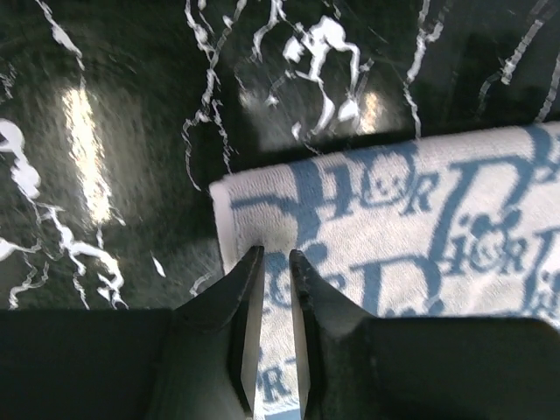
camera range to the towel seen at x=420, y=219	16.6 cm.
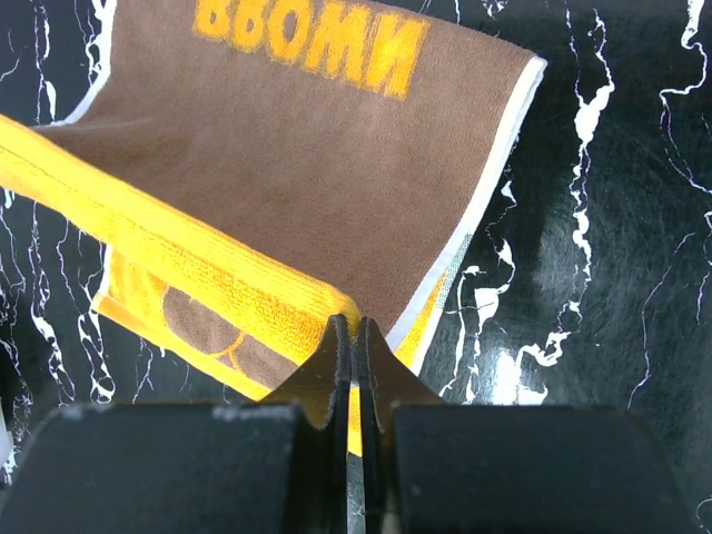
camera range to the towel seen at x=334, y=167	24.4 cm.
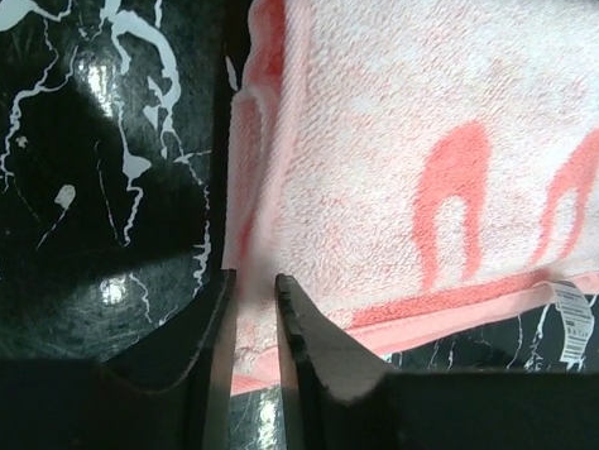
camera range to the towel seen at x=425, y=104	15.8 cm.
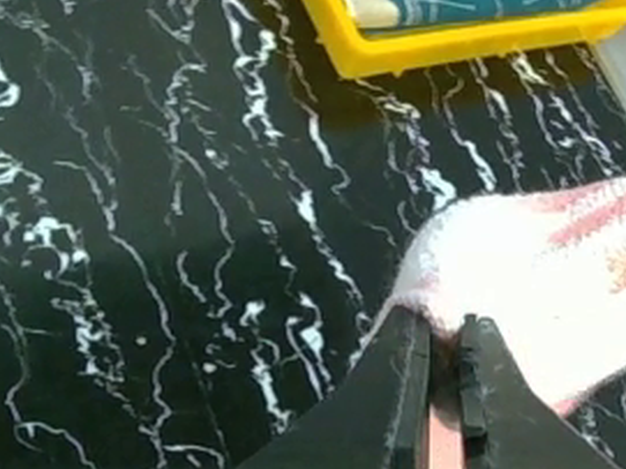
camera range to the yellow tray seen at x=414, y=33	82.0 cm.
